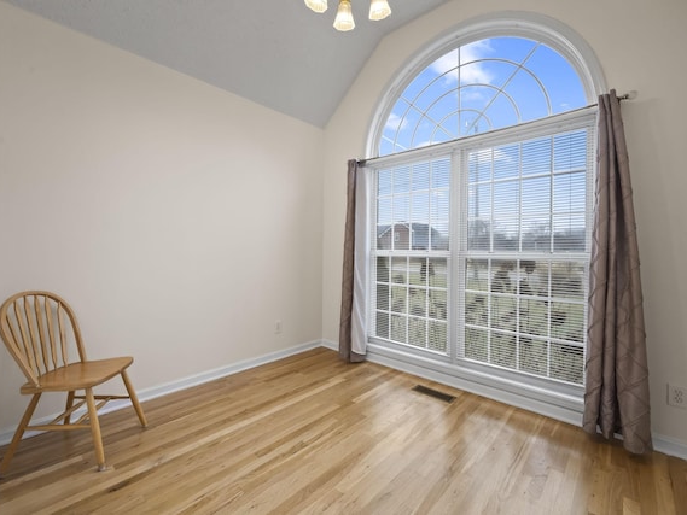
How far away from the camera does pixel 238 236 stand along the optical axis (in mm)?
2957

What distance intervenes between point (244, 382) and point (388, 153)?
2579 millimetres

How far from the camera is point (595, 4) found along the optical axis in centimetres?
211

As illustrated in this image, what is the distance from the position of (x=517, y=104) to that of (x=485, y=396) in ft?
7.59

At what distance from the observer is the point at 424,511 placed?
1.43 meters

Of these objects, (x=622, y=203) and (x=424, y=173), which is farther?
(x=424, y=173)

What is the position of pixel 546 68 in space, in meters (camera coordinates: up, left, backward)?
(1.42, -1.51, -2.40)

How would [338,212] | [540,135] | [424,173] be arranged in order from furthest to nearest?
[338,212] → [424,173] → [540,135]

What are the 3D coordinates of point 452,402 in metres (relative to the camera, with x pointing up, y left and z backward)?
(-1.12, -0.84, -2.46)

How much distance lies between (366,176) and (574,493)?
2763 mm

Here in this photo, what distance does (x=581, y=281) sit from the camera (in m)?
2.23

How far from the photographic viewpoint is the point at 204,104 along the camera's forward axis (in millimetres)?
2679

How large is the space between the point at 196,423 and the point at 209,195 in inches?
70.8

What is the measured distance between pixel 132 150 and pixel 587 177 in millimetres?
3239

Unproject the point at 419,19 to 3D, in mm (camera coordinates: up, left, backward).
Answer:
(2183, -691, -2904)

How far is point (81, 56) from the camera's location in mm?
2053

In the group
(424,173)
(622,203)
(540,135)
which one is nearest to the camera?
(622,203)

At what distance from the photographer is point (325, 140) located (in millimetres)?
3732

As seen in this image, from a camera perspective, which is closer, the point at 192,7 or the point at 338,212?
the point at 192,7

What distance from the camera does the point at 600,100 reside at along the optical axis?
198 centimetres

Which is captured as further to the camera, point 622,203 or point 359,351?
point 359,351

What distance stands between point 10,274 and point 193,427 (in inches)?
57.3

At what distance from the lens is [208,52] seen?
251cm
